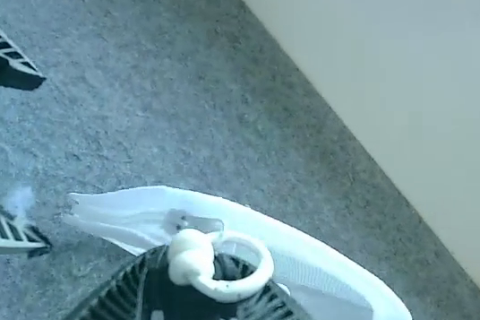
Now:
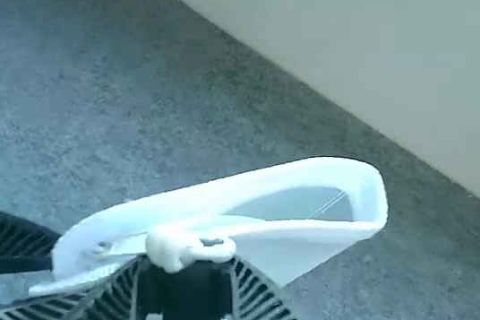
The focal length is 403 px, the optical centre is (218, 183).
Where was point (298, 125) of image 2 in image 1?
[282, 107]
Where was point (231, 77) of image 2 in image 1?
[233, 42]
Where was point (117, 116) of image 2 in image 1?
[114, 44]
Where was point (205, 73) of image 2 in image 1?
[209, 29]
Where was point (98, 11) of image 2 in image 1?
out of view
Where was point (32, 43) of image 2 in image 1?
out of view
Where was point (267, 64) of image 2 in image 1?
[269, 41]
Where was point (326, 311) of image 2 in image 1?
hidden
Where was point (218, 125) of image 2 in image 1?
[209, 83]
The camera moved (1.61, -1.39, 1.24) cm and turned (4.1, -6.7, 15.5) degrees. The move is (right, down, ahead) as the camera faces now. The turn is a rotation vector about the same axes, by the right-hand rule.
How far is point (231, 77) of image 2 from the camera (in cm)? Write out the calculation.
Match in image 1: (233, 42)
Lens distortion: small
With the camera's turn undone = (233, 42) rotated by (-4.1, 6.7, -15.5) degrees = (245, 67)
Disparity in x = 245 - 231 = 14 px
Pixels from centre = 245 - 218 = 27 px
Depth = (focal length · move right - pixels from centre · move ahead) / disparity = (403 · 1.61 - 27 · 1.24) / 14 = (648.83 - 33.48) / 14 = 615.35 / 14 = 44.0 cm
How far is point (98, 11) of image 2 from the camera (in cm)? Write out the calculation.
Match in image 1: out of view, so can't triangulate
Depth by eye ≈ 44.3 cm
